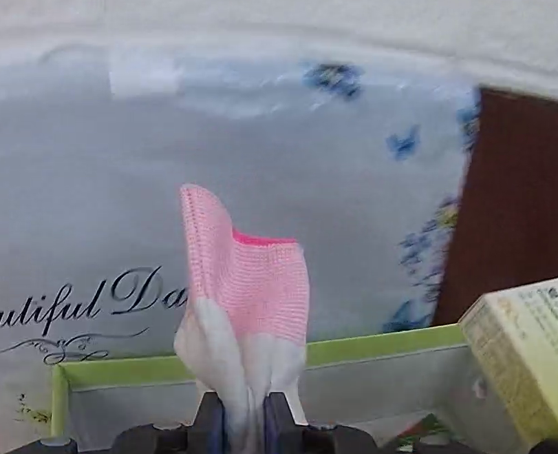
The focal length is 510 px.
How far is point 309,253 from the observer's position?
285 millimetres

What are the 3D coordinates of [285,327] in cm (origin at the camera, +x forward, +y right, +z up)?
(16.0, 0.2, -3.2)

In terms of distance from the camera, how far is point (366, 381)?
321 mm

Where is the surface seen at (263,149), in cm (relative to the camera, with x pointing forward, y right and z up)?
(24.9, -0.7, 3.8)

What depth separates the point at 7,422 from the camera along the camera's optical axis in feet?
0.891

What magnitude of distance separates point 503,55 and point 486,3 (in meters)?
0.038

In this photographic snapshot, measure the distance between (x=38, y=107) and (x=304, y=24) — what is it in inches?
5.40

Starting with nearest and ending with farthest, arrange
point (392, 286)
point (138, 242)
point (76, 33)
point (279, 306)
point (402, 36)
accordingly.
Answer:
point (279, 306), point (76, 33), point (138, 242), point (402, 36), point (392, 286)

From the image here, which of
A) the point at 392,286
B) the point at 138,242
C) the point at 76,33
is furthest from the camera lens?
the point at 392,286

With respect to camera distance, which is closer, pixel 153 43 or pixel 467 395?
pixel 153 43

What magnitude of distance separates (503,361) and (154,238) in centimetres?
17.1

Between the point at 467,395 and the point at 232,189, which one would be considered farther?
the point at 467,395

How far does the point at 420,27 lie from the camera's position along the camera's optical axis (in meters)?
0.271

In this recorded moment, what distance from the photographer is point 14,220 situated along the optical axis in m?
0.219

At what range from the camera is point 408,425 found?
0.351 metres

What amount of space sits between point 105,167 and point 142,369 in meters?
0.119

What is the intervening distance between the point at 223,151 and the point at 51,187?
8.3 cm

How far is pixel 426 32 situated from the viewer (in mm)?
274

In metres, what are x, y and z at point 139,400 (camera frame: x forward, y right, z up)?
(0.282, -0.082, -0.102)

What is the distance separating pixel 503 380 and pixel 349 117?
148 millimetres

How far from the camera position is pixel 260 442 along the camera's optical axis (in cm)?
12.7

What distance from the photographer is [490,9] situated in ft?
0.916

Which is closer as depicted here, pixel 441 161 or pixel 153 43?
pixel 153 43
